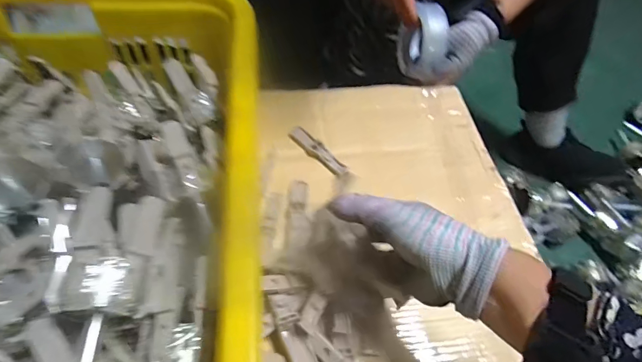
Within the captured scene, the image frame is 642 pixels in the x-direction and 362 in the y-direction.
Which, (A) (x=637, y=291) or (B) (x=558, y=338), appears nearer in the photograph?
(B) (x=558, y=338)

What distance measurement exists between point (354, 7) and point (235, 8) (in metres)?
0.293

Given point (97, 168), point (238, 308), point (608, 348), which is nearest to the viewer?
point (608, 348)

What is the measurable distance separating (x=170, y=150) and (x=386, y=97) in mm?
339

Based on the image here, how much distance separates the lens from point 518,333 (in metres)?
0.247

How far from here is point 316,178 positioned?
1.586 feet

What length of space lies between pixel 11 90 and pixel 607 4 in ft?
9.242

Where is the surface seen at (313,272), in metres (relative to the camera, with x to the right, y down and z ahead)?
(-0.007, 0.085, 0.354)

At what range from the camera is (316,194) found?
0.464m

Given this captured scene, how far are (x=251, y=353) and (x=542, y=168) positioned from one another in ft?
2.763

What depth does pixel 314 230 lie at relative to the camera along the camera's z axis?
1.400ft

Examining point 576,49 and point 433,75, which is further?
point 576,49

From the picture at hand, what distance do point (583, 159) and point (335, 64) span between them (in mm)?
595

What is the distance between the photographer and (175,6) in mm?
537

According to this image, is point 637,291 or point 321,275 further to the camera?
point 637,291

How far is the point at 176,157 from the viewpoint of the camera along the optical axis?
0.414 meters

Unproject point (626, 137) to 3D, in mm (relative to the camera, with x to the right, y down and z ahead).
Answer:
(779, -111, 975)

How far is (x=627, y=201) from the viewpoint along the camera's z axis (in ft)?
2.627

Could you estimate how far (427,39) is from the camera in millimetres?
594

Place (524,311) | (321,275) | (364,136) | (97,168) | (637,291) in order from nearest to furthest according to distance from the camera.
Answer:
1. (524,311)
2. (321,275)
3. (97,168)
4. (364,136)
5. (637,291)

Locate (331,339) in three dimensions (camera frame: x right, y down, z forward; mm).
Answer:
(10, 152, 368)

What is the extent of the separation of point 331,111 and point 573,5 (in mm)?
497

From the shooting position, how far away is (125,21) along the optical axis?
565mm
